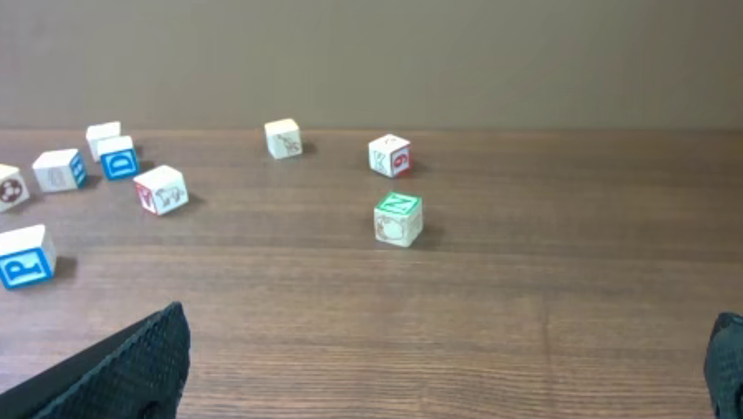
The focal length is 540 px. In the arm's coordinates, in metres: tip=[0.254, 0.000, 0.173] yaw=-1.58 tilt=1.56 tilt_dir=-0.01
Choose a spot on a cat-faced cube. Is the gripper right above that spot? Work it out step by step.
Cat-faced cube: pixel (161, 184)
Where the gripper would land: below the image
Gap right in the image ~ -0.249 m
Gap up in the image ~ 0.327 m
Image right, in the arm's axes = (cos(yaw), sin(yaw)) = (cos(-1.58), sin(-1.58)) = (-0.009, -1.000)
Image up, in the arm's axes = (-sin(yaw), cos(yaw)) = (1.000, -0.009)
Move = gap right * image right + gap up * image up = -0.249 * (-0.009, -1.000) + 0.327 * (1.000, -0.009) = (0.329, 0.246) m
New position = tip + move = (0.254, 0.000) + (0.329, 0.246) = (0.583, 0.246) m
Length of the move = sqrt(0.329**2 + 0.246**2) = 0.411 m
Lined up (within 0.02 m)? 0.411 >= 0.02, so no
